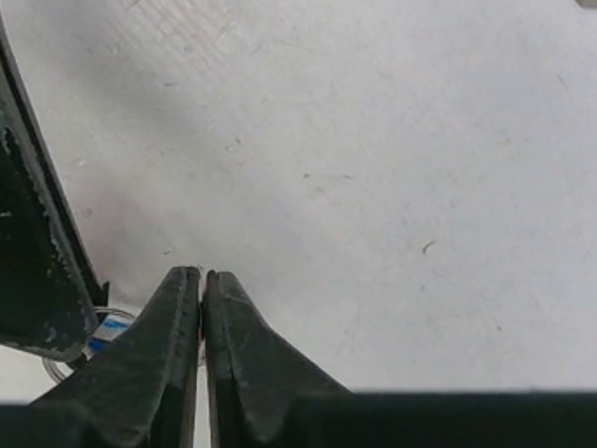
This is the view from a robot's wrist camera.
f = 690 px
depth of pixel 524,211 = 32.6 centimeters
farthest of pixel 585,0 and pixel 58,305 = pixel 585,0
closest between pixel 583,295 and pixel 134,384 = pixel 134,384
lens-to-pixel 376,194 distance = 31.0 centimeters
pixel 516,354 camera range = 34.2 centimeters
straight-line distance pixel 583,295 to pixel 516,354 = 4.2 centimeters
